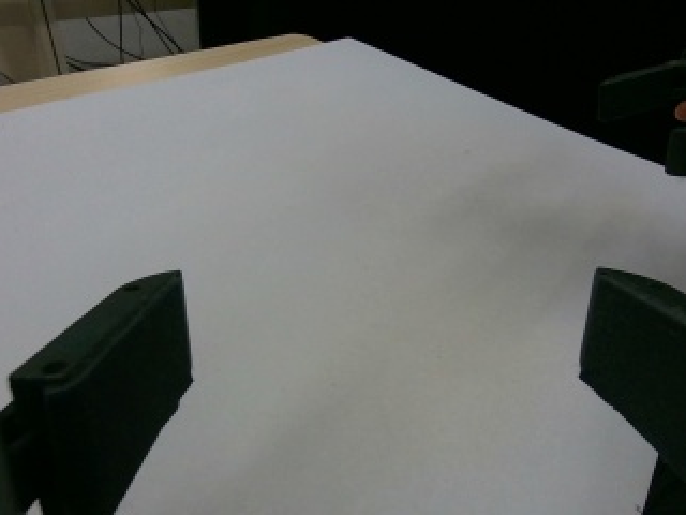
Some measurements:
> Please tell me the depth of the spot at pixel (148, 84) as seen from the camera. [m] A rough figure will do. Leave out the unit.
0.47
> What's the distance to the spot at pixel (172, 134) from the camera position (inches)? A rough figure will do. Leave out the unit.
16
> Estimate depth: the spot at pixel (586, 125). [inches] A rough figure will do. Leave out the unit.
38
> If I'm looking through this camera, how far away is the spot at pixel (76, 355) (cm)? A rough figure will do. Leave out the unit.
7
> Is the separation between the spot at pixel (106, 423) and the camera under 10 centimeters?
yep
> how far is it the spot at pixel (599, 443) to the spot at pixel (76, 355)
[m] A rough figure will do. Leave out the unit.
0.26
